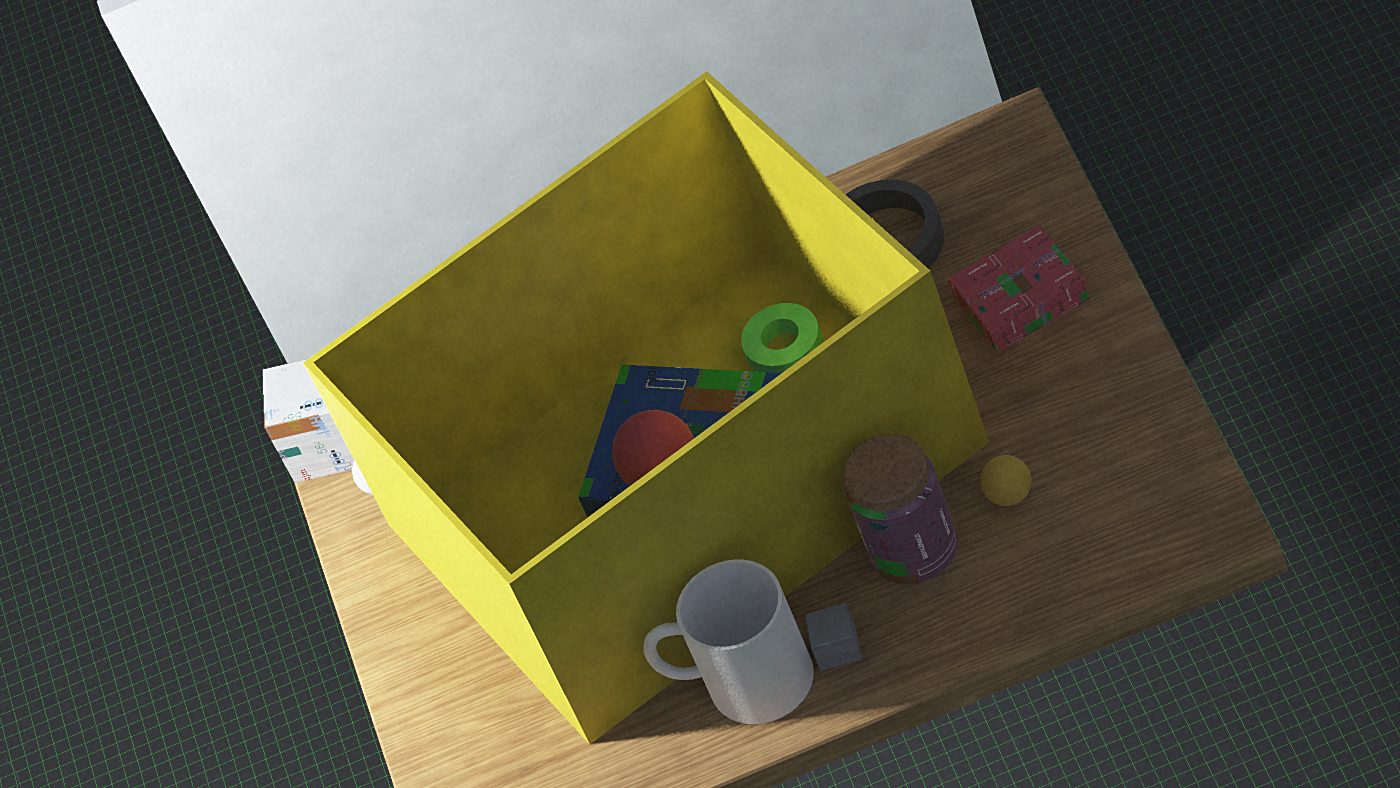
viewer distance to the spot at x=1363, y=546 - 4.5 m
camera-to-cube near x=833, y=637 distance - 3.4 m
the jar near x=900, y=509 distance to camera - 3.4 m
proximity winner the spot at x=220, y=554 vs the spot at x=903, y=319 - the spot at x=903, y=319
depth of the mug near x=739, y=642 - 3.4 m
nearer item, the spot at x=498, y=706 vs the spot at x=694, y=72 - the spot at x=498, y=706
